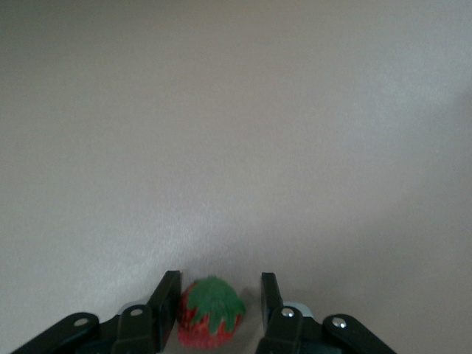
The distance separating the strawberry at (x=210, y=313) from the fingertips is 35 millimetres.
